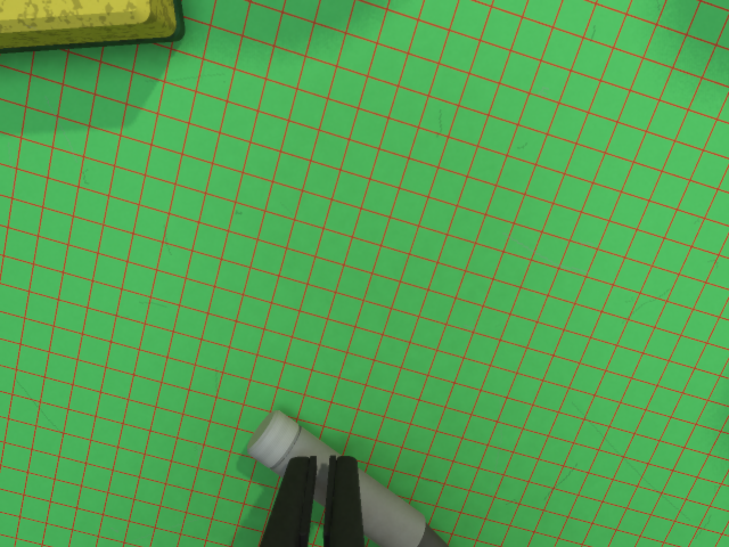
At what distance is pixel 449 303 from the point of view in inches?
6.17

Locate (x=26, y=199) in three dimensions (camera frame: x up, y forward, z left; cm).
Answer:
(2.0, 14.9, 9.1)

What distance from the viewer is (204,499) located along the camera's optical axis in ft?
0.564

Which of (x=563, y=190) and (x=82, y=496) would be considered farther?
(x=82, y=496)

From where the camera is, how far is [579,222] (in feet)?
0.496

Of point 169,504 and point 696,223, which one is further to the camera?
point 169,504

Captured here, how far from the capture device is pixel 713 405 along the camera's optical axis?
16.5 centimetres

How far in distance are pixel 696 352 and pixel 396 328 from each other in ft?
0.287

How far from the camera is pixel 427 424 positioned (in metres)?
0.166

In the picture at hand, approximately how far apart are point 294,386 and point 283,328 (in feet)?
0.060

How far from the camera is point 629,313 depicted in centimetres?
15.8

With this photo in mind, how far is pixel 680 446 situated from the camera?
16.8 centimetres

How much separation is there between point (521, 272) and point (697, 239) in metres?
0.049

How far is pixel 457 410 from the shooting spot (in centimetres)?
16.5

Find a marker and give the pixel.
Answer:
(377, 499)

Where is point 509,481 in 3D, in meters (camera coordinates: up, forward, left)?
(-0.064, 0.171, -0.045)
